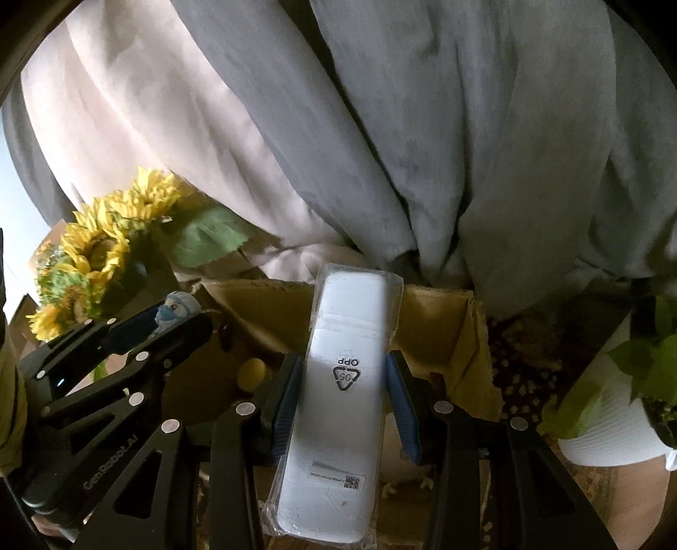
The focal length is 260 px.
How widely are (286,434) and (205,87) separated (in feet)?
1.072

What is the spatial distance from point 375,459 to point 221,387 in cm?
21.1

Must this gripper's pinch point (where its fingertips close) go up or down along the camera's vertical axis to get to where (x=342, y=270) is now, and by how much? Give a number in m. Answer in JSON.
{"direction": "up", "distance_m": 0.048}

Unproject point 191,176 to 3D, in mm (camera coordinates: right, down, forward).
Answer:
(-164, -123, 229)

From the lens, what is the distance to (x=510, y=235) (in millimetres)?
153

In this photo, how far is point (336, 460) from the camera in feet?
0.284

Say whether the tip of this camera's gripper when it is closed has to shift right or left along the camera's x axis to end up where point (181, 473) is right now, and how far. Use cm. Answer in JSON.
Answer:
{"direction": "left", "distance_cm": 4.5}

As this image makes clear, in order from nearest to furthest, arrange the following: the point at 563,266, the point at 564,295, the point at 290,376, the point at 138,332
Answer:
1. the point at 290,376
2. the point at 138,332
3. the point at 563,266
4. the point at 564,295

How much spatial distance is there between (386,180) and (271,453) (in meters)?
0.192

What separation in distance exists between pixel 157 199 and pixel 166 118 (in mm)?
88

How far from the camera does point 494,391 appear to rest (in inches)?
4.44

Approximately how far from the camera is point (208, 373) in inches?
8.79

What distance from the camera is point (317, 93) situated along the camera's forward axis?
125 millimetres

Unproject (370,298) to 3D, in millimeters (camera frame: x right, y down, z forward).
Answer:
(14, 4, 137)

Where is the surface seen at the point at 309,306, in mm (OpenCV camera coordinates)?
(-26, 13, 205)

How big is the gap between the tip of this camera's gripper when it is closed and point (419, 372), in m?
0.157

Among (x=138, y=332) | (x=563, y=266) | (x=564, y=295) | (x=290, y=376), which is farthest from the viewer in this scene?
(x=564, y=295)

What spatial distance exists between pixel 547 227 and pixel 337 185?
0.512 feet

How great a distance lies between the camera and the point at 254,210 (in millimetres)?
275

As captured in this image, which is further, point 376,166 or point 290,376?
point 376,166

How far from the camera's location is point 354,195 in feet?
0.640

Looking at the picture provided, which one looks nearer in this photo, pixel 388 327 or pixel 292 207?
pixel 388 327

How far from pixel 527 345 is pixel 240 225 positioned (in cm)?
36.0

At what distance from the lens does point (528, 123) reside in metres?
0.082

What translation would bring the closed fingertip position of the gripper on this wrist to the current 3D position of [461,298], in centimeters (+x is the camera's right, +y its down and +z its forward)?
(7.6, -3.1, 3.0)

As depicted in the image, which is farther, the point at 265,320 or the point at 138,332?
the point at 265,320

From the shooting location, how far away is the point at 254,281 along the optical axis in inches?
8.03
